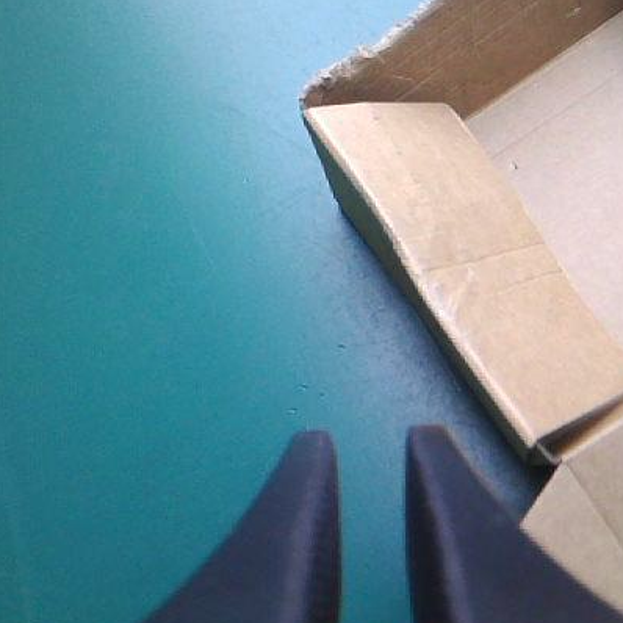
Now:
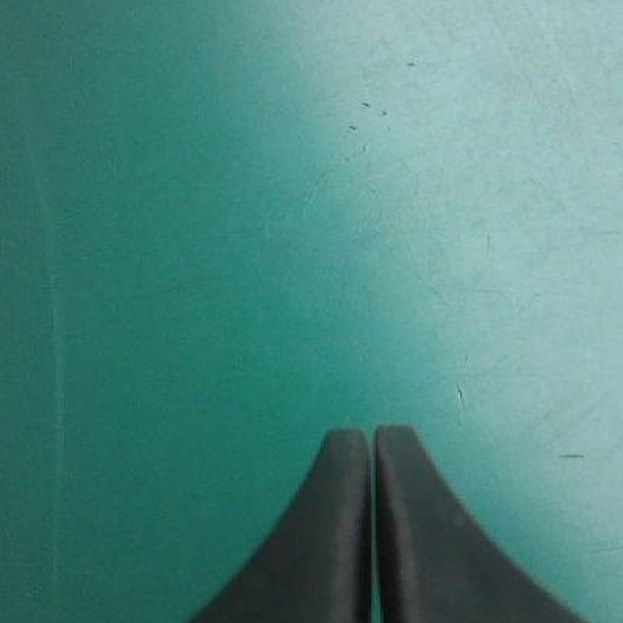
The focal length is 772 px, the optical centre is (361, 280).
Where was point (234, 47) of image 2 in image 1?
[171, 346]
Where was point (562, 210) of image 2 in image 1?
hidden
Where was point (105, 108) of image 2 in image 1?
[56, 411]
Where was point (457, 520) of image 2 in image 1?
on the gripper
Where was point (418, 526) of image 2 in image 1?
on the gripper
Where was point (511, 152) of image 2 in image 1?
hidden
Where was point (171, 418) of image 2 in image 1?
out of view
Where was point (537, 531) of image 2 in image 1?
out of view
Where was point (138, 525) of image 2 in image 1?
out of view
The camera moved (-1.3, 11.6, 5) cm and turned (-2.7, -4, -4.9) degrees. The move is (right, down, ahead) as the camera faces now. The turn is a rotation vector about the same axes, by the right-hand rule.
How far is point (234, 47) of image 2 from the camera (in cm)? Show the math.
Same point in image 1: (171, 346)
Lens distortion: small
Corrected for the turn = (171, 346) rotated by (2.7, 4, 4.9) degrees = (224, 295)
Disparity in y = 295 − 47 = 248 px
Pixels from centre = 295 − 280 = 15 px
Depth = (focal length × move down − pixels from centre × move ahead) ÷ disparity = (772 × 11.6 − 15 × 5) ÷ 248 = (8955.2 − 75) ÷ 248 = 8880.2 ÷ 248 = 35.8 cm
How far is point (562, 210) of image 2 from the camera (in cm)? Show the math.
Same point in image 1: hidden, so can't triangulate
Estimated depth ≈ 32.2 cm
